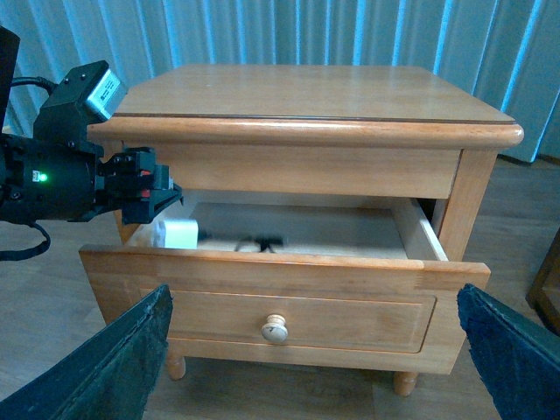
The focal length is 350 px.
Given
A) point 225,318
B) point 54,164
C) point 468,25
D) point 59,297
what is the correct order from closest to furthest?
point 54,164, point 225,318, point 59,297, point 468,25

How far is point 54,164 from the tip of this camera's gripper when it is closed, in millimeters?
207

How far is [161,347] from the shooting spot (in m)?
0.093

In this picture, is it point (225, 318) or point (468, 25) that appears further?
point (468, 25)

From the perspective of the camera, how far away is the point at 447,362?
362mm

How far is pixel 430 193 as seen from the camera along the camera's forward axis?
0.392 meters

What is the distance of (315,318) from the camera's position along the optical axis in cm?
33.8

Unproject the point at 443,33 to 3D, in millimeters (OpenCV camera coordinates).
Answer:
(636, -705, 1347)

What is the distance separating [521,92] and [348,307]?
156.3cm

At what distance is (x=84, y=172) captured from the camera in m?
0.244

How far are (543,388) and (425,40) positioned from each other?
5.113ft

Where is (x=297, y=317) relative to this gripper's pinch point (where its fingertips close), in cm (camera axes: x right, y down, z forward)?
(0.9, 7.8, 24.0)

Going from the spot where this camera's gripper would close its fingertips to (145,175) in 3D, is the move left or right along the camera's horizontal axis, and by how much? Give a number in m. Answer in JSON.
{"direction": "left", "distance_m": 0.110}

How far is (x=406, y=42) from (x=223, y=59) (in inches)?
29.48

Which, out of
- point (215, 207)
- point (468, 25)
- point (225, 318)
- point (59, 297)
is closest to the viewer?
point (225, 318)

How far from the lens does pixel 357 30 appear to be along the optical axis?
1365 mm

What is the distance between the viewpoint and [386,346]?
354mm

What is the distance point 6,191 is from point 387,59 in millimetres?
1471

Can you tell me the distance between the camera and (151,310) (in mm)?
87

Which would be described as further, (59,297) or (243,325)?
(59,297)

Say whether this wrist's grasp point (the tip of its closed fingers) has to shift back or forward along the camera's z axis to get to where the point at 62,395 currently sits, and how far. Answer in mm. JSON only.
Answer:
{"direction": "back", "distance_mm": 39}

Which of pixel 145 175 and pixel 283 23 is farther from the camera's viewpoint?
pixel 283 23

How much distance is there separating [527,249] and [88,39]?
1.851 m

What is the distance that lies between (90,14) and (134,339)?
180.0 centimetres

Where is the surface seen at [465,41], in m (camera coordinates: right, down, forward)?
(0.727, -0.677, 1.351)

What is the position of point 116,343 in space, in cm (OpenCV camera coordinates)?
(-3.5, 2.8, 7.5)

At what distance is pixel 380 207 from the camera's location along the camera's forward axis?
0.583 metres
